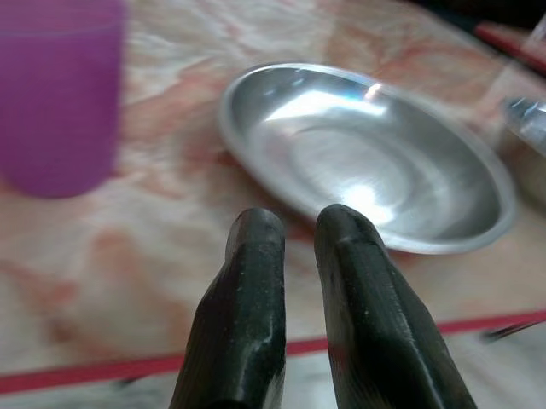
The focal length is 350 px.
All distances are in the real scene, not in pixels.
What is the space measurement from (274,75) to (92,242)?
176 mm

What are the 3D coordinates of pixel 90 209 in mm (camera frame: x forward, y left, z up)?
(169, 92, -2)

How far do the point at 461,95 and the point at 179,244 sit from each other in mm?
428

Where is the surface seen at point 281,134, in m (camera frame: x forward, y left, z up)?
(0.249, -0.004, 0.051)

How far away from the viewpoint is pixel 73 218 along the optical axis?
16.3 centimetres

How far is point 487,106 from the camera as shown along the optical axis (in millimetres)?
439

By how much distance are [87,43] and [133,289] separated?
96 millimetres

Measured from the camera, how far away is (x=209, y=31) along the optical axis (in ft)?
1.273

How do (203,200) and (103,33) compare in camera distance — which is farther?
(203,200)

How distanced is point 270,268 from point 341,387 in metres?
0.027

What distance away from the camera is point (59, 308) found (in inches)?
5.21

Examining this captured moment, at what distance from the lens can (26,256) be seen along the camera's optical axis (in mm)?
144

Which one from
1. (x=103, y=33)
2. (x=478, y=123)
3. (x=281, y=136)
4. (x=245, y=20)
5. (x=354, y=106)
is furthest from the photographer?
(x=245, y=20)

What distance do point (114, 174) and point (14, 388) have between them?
0.108 meters

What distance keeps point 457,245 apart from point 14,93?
0.200 meters

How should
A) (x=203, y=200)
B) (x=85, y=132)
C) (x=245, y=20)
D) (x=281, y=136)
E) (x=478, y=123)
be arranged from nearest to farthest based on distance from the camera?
(x=85, y=132)
(x=203, y=200)
(x=281, y=136)
(x=478, y=123)
(x=245, y=20)

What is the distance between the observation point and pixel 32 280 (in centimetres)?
13.7

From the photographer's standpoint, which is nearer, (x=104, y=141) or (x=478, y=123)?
(x=104, y=141)

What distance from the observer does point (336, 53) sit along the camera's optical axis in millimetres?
440

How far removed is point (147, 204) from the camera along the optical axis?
180 mm

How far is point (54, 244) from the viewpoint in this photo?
151 millimetres

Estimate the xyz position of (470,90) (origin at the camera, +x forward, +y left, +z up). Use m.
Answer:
(0.467, -0.262, 0.155)

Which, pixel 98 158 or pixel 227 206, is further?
pixel 227 206
